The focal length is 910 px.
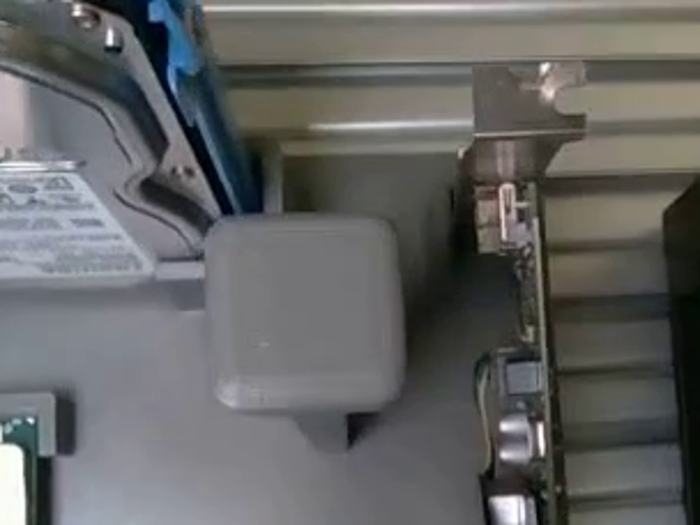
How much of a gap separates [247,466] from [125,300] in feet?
0.198

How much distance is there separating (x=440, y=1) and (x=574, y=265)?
96 millimetres

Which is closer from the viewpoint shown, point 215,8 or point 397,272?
point 397,272

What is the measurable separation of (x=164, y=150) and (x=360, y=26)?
14.1cm

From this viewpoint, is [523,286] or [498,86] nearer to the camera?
[498,86]

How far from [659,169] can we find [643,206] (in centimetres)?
1.4

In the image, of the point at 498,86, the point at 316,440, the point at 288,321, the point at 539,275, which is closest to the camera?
the point at 288,321

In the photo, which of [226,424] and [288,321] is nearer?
[288,321]

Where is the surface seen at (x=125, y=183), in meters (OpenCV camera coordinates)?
(-0.043, -0.015, 0.187)

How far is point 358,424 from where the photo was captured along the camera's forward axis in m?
0.265

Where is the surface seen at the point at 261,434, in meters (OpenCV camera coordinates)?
(-0.025, 0.050, 0.265)

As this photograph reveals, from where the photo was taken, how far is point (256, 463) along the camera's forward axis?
26.3 cm

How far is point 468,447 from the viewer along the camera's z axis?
10.31 inches

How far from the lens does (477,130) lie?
152 millimetres

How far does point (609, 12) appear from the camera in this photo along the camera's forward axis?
30.2 centimetres

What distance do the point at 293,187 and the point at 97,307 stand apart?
0.220 feet

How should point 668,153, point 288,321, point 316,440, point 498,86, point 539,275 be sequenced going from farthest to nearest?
point 668,153 → point 316,440 → point 539,275 → point 498,86 → point 288,321

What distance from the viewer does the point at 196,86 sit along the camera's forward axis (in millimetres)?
169

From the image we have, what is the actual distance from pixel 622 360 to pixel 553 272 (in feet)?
0.114

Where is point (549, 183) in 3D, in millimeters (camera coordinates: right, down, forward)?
(63, -25, 288)

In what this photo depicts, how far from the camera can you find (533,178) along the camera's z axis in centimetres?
18.6

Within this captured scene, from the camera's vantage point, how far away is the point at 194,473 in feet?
0.863

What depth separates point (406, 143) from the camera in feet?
0.959
